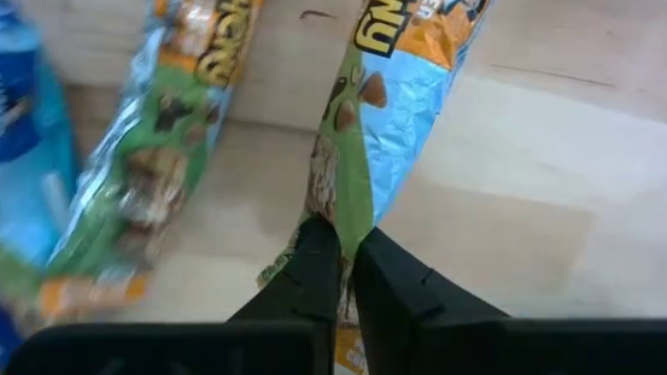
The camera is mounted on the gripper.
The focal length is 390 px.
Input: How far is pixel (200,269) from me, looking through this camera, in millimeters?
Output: approximately 153 mm
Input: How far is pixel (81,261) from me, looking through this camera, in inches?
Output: approximately 4.7 in
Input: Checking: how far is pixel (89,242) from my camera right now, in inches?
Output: approximately 4.7 in
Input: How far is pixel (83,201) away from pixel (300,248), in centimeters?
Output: approximately 7.5 cm
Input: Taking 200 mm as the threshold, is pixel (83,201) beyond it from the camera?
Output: no
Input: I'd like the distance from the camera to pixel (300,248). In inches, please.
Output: approximately 3.5 in
